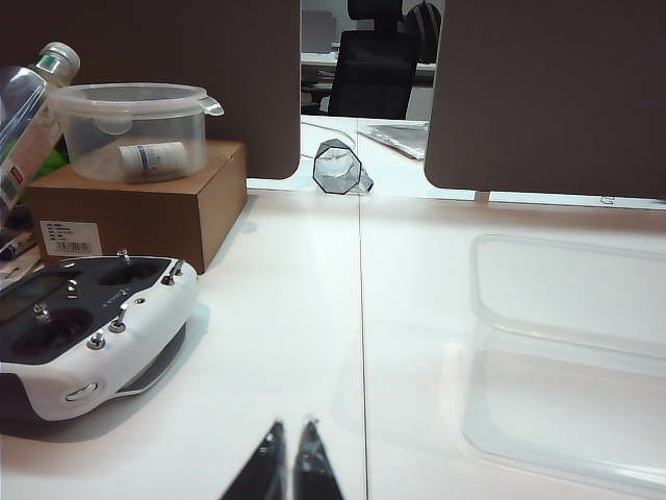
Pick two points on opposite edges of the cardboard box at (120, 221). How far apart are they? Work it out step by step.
True size ≈ 25.8 cm
Opposite edges: (38, 236), (246, 199)
Apparent size = √((246 − 38)² + (236 − 199)²) = 211 px
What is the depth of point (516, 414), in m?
0.343
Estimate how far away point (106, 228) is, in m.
0.477
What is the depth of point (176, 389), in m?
0.348
